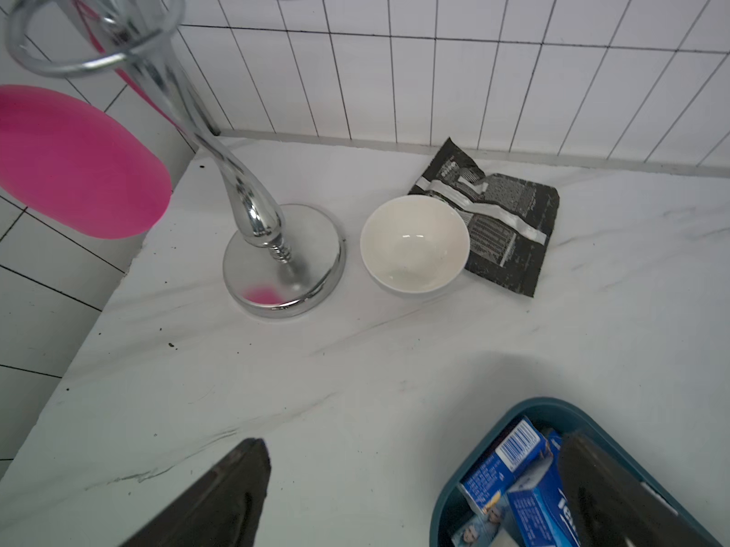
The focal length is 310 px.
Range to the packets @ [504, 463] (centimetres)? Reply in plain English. From the lens, the packets @ [504, 463] is about 22.8 centimetres away.
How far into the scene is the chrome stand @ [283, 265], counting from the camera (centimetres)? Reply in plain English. The chrome stand @ [283, 265] appears at a camera distance of 38.2 centimetres.
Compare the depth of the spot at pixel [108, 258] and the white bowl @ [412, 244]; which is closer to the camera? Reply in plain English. Measured from the camera, the closer of the spot at pixel [108, 258] and the white bowl @ [412, 244] is the white bowl @ [412, 244].
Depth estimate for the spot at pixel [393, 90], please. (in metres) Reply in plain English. The camera sees the spot at pixel [393, 90] at a depth of 0.428 metres.
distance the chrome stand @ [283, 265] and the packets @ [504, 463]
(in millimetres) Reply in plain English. The direct distance between the chrome stand @ [283, 265] and the packets @ [504, 463] works out to 295 millimetres.
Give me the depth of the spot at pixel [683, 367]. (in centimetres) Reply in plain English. The spot at pixel [683, 367] is at a depth of 28.3 centimetres.
